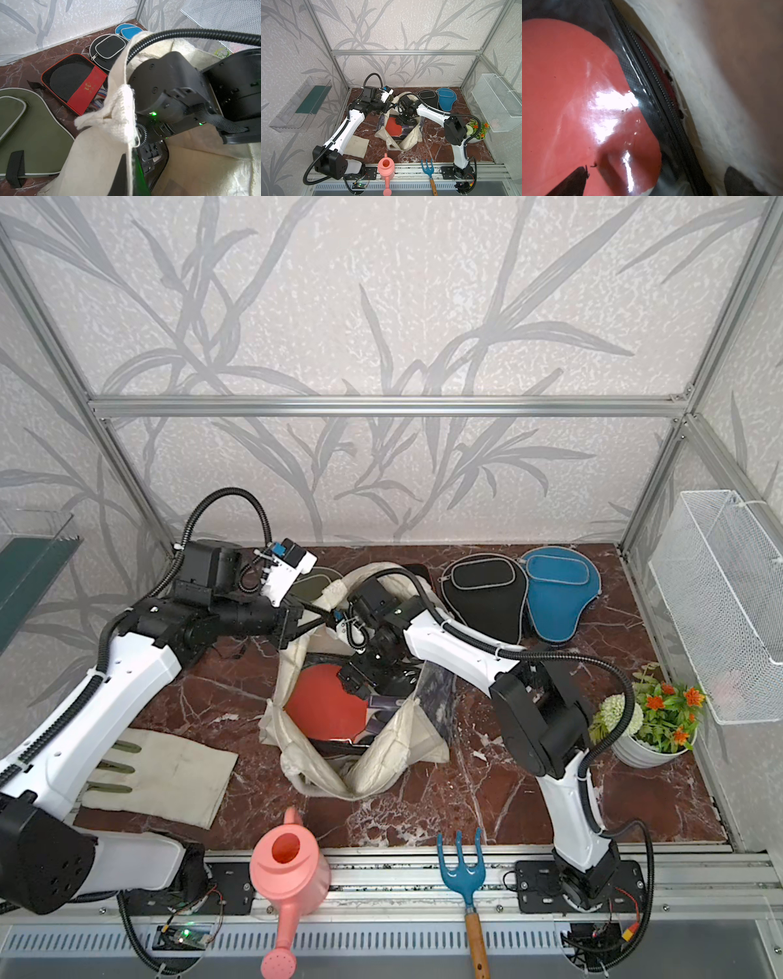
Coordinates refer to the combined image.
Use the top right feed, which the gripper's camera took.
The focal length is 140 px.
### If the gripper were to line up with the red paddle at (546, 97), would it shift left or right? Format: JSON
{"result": "left"}

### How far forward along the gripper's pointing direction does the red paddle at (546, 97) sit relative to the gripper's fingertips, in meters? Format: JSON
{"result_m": 0.035}

